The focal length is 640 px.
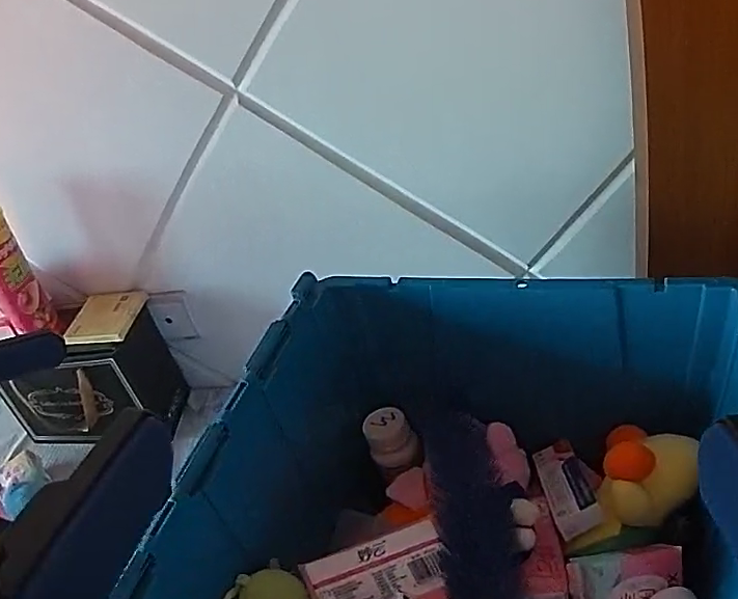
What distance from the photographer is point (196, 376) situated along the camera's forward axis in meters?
0.977

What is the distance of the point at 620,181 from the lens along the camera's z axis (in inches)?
27.80

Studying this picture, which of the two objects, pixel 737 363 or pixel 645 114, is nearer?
pixel 737 363

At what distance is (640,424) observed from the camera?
56.1cm

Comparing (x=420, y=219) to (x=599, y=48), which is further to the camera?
(x=420, y=219)

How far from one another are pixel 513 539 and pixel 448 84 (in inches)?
18.31

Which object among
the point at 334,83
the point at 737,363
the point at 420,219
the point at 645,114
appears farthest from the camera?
the point at 420,219

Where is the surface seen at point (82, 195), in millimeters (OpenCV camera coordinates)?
(-392, -132, 800)

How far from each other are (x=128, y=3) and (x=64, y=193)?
0.289 meters

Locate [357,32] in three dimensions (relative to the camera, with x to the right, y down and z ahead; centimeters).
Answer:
(-1.6, -28.1, 63.6)

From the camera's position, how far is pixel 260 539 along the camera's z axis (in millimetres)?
480

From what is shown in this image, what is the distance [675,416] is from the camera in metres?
0.543

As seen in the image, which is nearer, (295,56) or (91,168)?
(295,56)

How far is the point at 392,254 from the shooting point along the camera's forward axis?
0.801 metres

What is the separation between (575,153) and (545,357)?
0.269 meters

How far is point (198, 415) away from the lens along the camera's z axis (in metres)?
0.933

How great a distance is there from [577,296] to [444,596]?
26.3cm

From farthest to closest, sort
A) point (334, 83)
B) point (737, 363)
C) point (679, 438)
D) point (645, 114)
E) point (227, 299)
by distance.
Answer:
point (227, 299), point (334, 83), point (645, 114), point (679, 438), point (737, 363)

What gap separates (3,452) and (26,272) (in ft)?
1.257

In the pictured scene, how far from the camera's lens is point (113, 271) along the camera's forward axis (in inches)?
34.36

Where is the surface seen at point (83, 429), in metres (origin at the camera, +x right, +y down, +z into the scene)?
(-0.434, 0.203, 0.891)

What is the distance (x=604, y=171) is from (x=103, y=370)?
27.19 inches

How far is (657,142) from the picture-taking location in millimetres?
553
